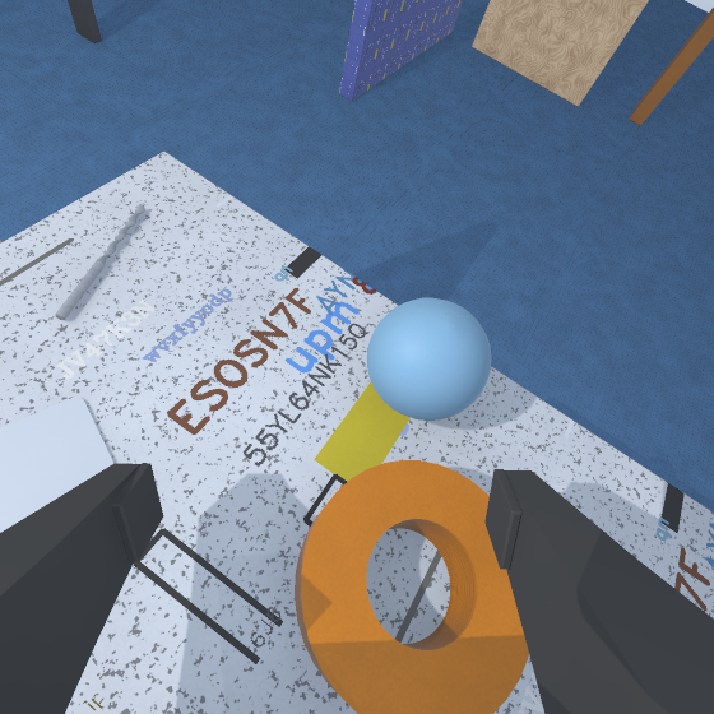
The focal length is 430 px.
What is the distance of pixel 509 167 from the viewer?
1.551 meters

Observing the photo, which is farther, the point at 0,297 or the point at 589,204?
the point at 589,204

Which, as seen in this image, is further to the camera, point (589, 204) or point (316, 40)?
point (316, 40)

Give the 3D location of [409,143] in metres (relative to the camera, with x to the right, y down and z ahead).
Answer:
(0.184, -0.741, 1.493)

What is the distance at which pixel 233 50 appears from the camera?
1538 mm

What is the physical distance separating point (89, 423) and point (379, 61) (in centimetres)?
177.7

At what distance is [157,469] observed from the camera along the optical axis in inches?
5.32

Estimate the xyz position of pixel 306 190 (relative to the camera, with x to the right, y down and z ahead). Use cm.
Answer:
(-14.8, -49.0, 126.8)

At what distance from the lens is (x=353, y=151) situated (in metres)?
1.406

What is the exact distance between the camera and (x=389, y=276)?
3.855 feet

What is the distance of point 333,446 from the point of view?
0.496ft

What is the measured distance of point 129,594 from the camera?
0.118 m

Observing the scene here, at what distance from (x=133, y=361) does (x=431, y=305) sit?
0.105m

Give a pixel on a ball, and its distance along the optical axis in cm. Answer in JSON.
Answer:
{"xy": [429, 358], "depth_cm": 13.0}

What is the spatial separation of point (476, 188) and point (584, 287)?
1.578ft

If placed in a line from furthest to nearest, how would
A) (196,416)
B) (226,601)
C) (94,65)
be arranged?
(94,65) > (196,416) > (226,601)

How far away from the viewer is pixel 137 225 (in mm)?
179

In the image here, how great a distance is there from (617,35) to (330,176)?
1.329 meters
